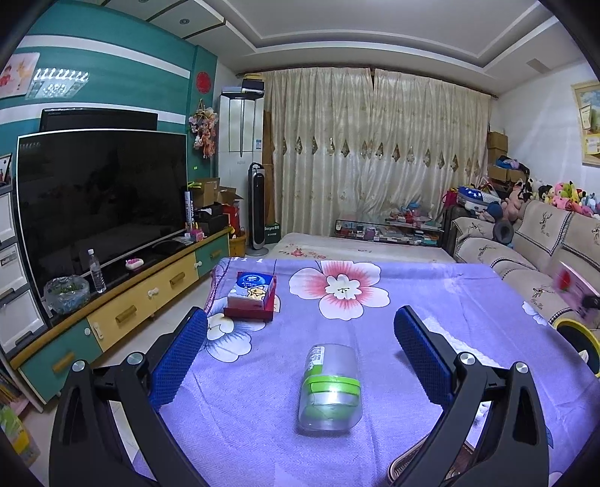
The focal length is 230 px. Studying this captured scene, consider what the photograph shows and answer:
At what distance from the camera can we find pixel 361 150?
99.83 inches

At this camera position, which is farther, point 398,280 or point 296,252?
point 296,252

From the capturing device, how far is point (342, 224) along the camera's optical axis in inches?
104.14

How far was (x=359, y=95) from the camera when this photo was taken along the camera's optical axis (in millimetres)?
2270

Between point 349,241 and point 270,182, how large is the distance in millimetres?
1180

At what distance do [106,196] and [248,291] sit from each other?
1383 mm

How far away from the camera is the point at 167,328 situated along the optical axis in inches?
47.61

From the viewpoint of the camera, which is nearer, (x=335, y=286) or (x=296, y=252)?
(x=335, y=286)

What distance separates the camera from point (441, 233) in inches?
88.29

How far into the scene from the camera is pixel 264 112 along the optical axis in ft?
7.891

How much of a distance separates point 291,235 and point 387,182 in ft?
4.376

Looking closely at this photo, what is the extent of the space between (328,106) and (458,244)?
2100mm

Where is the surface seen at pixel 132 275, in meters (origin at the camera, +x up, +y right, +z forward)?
(-0.167, -0.947, 1.068)

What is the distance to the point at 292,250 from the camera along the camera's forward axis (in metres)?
2.079

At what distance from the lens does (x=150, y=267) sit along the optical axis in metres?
1.193

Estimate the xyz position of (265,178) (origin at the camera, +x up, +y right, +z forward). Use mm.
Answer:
(791, -374, 2567)

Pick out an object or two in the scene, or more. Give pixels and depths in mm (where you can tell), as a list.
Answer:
- purple flowered tablecloth [431, 299]: 340 mm
- blurred pink carton [573, 288]
- TV cabinet [123, 299]: 985 mm
- green label [330, 389]: 149 mm
- red tray [249, 313]: 298 mm
- beige sofa [525, 254]
